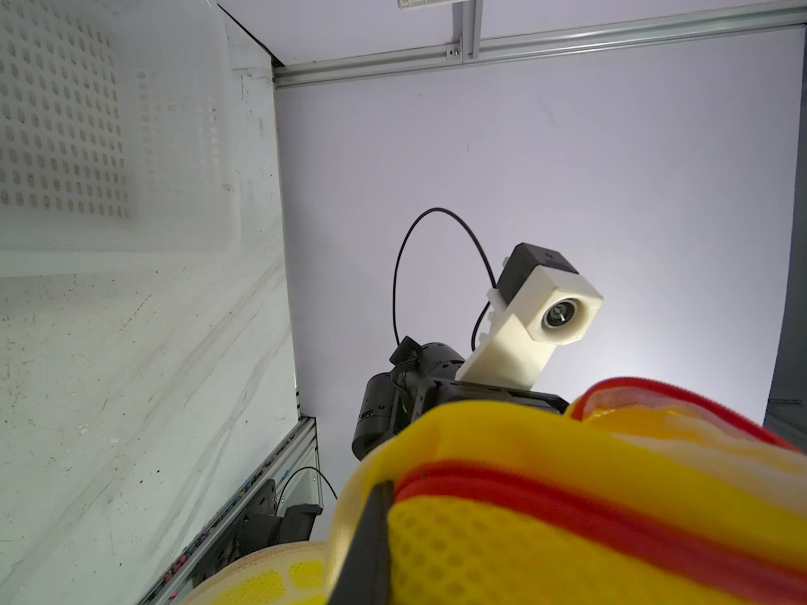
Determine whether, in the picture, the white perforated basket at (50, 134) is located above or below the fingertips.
Above.

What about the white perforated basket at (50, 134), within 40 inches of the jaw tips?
Yes.

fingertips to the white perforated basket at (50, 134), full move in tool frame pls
Left: 12.4 inches; up: 3.0 inches; forward: 11.0 inches.

